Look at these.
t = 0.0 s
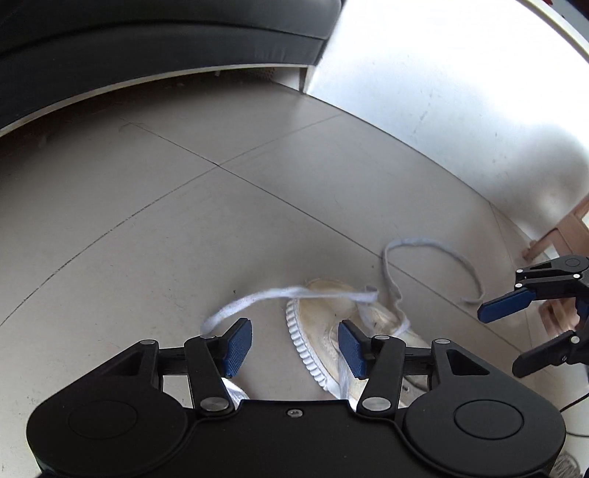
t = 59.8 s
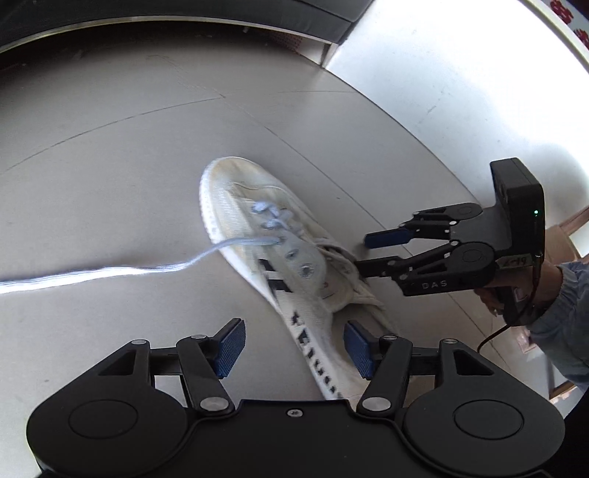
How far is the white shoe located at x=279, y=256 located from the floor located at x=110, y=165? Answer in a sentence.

The 3D distance between the white shoe located at x=279, y=256 and the floor located at x=110, y=165 comes to 21.7 centimetres.

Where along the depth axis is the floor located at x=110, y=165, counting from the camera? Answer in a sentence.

From where the picture was taken, the floor located at x=110, y=165 is about 24.1 centimetres away.

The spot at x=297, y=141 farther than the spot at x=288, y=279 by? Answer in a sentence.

The depth offset of the spot at x=297, y=141 relative to the spot at x=288, y=279 is 22.8 centimetres.

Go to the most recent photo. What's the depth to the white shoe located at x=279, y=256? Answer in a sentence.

From where the picture was taken, the white shoe located at x=279, y=256 is about 21.9 centimetres away.

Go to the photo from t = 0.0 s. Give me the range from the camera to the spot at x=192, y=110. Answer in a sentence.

In camera coordinates, the spot at x=192, y=110 has a depth of 56.0 centimetres.

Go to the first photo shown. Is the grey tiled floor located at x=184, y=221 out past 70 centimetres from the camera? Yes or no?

No.

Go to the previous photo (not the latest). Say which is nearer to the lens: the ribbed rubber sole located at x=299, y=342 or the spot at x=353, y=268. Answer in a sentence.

Comparing the ribbed rubber sole located at x=299, y=342 with the spot at x=353, y=268, the nearer to the camera is the ribbed rubber sole located at x=299, y=342.

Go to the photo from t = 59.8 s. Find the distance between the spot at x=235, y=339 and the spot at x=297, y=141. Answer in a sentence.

The spot at x=235, y=339 and the spot at x=297, y=141 are 39.6 centimetres apart.

